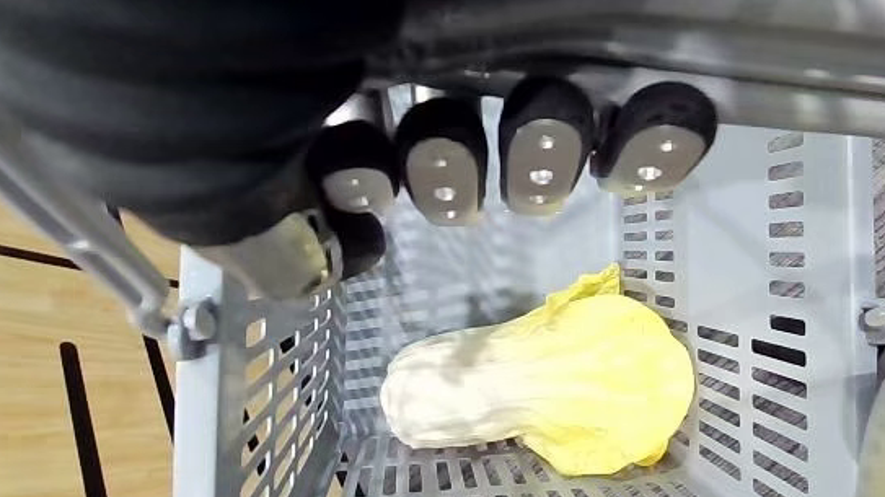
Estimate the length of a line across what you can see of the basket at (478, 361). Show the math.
Real size ≈ 22.8 cm
Endpoints: (186, 361), (874, 361)
Size in pixels = 874 − 186 = 688 px
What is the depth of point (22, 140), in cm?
7.5
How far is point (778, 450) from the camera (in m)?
0.214
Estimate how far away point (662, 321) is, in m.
0.286
